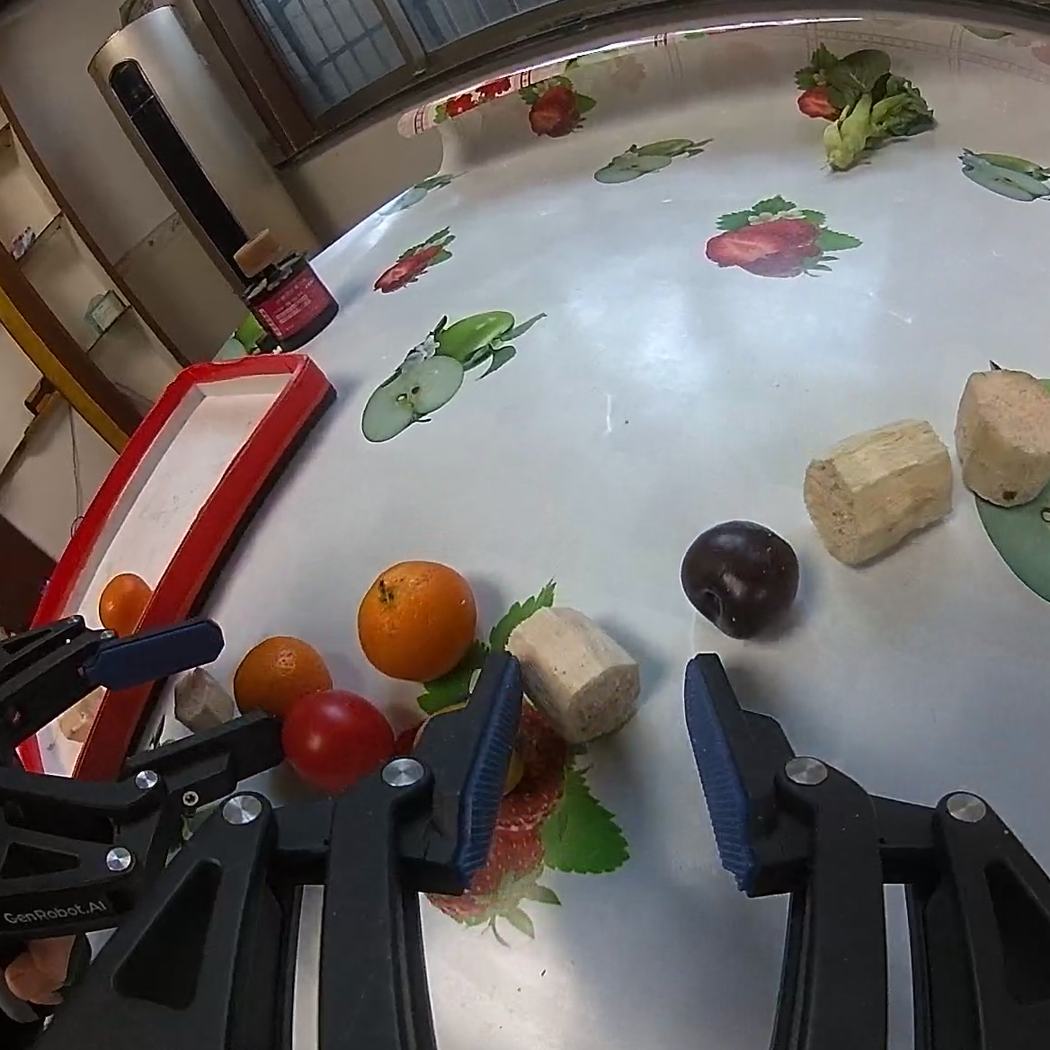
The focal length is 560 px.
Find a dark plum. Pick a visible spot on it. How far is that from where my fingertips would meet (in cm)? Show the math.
Where the fingertips would meet: at (604, 678), depth ≈ 12.9 cm
Dark plum: at (737, 570), depth ≈ 12.2 cm
Ahead = object depth − fingertip depth = 12.2 − 12.9 = -0.7 cm
Right of the fingertips ≈ 3.0 cm
Down from the fingertips ≈ -2.7 cm
Straight-line distance = √(ahead² + right² + down²) = √((-0.7)² + 3.0² + (-2.7)²) = 4.1 cm
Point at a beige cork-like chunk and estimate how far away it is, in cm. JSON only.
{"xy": [882, 484], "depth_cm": 11.7}
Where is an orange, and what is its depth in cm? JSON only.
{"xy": [417, 610], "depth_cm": 13.9}
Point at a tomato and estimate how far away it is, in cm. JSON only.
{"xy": [338, 736], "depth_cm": 12.5}
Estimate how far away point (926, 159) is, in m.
0.252
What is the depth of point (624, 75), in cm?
38.4
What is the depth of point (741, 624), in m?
0.124
